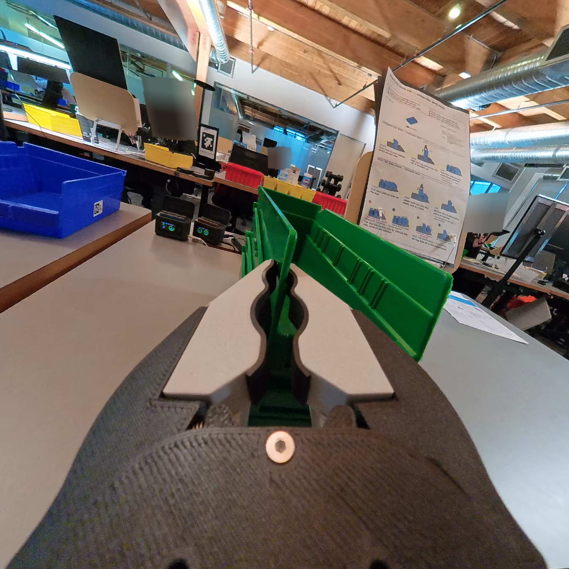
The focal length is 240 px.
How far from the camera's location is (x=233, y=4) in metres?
4.029

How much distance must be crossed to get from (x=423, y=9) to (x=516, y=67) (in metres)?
1.641

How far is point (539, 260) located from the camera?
3.106 m

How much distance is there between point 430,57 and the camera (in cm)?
368.2

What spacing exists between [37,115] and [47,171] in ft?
5.207

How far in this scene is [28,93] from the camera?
385.9cm

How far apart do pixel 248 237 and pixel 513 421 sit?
0.500 m

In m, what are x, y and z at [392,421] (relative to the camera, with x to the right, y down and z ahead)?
(0.026, 0.034, 0.058)

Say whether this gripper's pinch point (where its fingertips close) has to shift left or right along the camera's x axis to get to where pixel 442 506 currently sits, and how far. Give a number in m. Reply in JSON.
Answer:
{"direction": "right", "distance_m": 0.028}

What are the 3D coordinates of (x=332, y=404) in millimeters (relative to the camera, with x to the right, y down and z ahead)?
(14, 34, 67)

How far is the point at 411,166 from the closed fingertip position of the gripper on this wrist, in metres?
0.588

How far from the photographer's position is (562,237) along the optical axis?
194.36 inches

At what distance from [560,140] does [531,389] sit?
6477 millimetres

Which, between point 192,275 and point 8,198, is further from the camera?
point 8,198

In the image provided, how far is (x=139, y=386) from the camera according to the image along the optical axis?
0.066m

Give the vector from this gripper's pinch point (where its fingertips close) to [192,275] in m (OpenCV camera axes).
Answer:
(-0.182, -0.004, 0.321)

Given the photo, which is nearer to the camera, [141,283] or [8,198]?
[141,283]

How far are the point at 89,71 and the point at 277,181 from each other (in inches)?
48.30

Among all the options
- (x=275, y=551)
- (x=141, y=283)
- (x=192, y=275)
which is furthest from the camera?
(x=192, y=275)

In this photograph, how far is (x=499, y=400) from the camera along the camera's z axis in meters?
0.413

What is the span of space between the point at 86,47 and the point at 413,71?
5.708 m

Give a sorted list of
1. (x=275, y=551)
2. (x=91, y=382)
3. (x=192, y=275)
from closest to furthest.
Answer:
(x=275, y=551) < (x=91, y=382) < (x=192, y=275)

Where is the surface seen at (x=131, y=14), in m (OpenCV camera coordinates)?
(-3.053, -5.395, 4.762)

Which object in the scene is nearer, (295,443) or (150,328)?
(295,443)

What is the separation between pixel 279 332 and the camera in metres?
0.137

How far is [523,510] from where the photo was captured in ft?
0.819

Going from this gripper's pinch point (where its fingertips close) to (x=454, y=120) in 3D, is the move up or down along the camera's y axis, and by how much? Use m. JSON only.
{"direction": "up", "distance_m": 0.431}
